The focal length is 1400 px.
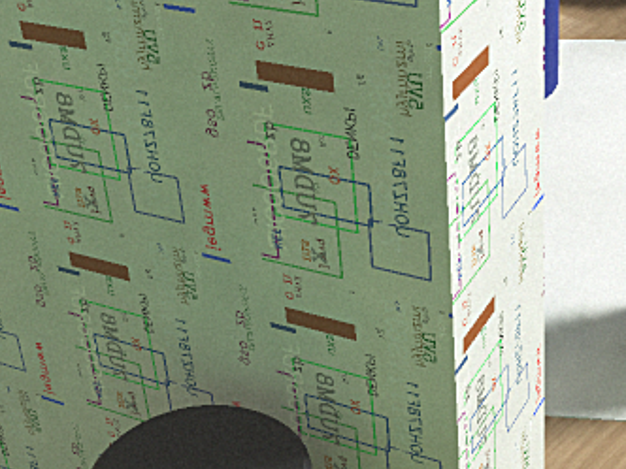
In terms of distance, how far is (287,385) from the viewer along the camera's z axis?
1.277ft

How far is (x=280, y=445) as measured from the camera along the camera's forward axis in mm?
363

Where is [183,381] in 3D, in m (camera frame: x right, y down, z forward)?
(-0.038, 0.043, 0.411)

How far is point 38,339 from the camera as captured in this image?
17.17 inches

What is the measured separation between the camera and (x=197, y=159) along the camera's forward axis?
1.185ft

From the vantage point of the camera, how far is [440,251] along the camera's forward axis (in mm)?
337

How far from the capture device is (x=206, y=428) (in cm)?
37.2

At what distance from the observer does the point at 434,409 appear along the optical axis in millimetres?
366

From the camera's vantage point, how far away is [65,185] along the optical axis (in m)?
0.39

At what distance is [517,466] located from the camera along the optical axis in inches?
16.48
